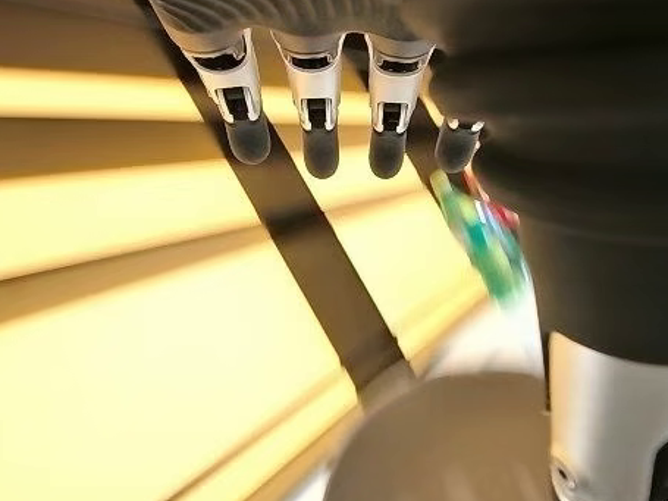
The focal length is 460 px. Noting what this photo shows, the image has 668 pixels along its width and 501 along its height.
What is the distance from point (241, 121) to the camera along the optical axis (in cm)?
15.7

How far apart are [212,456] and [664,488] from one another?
17.04 inches

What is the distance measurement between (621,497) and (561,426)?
2.3 cm

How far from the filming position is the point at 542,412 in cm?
26.3

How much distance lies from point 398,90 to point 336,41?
43 millimetres

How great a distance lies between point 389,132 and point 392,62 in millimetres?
34

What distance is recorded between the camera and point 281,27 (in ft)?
0.295

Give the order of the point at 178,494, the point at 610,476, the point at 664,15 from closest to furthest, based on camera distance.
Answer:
1. the point at 664,15
2. the point at 610,476
3. the point at 178,494

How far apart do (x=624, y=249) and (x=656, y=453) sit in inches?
2.24

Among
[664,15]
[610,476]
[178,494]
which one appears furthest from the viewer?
[178,494]

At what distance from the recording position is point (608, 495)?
0.105 m

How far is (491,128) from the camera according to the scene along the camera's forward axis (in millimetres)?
68

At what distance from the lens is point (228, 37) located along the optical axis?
0.330ft

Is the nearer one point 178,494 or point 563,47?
point 563,47

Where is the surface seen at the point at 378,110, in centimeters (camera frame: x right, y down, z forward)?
(1.6, -5.1, 16.6)

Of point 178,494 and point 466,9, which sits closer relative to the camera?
point 466,9

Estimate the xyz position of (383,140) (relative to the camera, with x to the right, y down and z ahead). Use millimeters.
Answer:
(19, -43, 178)

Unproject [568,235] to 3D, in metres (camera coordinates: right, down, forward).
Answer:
(0.036, -0.002, 0.069)

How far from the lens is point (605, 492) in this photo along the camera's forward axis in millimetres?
105

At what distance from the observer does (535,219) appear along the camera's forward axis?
0.072 m

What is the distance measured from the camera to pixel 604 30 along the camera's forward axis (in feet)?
0.166

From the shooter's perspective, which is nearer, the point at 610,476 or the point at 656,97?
the point at 656,97

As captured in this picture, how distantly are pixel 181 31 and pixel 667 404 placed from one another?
12.2 centimetres
